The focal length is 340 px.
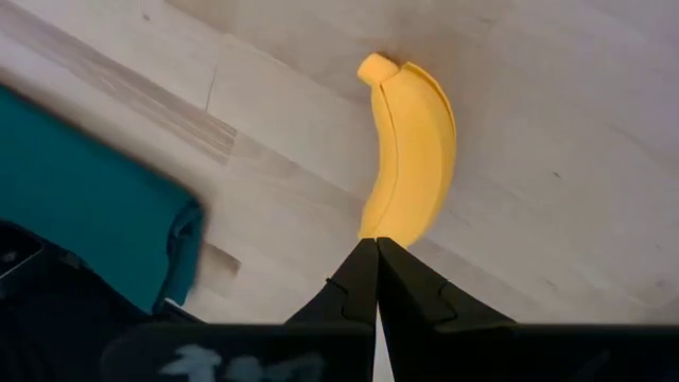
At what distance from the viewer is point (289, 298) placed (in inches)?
9.95

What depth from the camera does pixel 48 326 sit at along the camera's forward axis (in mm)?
287

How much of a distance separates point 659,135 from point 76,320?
1.371 feet

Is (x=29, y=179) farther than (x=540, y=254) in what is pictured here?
Yes

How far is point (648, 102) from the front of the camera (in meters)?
0.137

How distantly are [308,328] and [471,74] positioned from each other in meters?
0.146

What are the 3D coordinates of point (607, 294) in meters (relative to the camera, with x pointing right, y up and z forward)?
(0.142, -0.055, 0.181)

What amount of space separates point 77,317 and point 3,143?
157mm

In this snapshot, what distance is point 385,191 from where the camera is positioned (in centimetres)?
15.9

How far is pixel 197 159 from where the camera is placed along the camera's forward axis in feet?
0.702

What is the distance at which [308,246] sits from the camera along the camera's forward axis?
223 mm

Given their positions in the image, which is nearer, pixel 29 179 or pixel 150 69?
pixel 150 69

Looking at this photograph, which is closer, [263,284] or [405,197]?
[405,197]

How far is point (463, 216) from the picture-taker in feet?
0.600

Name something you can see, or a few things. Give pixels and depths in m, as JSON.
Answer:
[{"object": "banana", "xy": [408, 159], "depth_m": 0.148}]

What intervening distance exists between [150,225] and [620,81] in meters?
0.262

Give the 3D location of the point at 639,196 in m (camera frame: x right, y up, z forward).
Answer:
(0.136, -0.002, 0.154)

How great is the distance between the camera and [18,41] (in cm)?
20.9
